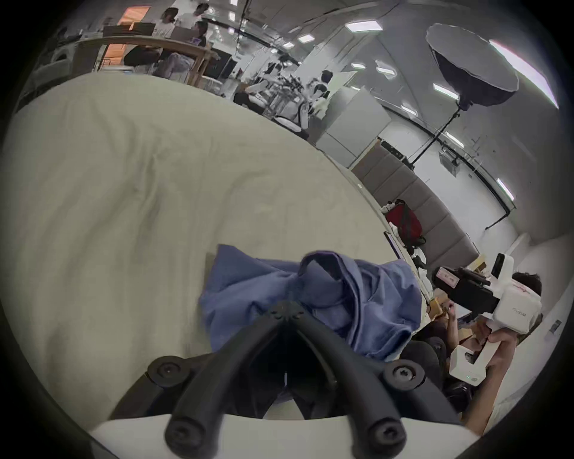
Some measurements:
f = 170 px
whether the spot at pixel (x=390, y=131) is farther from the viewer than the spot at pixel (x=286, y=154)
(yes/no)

Yes.

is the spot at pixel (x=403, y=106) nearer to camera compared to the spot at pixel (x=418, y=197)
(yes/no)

No.

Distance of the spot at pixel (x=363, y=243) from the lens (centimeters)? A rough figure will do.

Around 42 centimeters.

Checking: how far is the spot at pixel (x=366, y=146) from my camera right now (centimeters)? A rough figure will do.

Estimated at 307 centimeters.

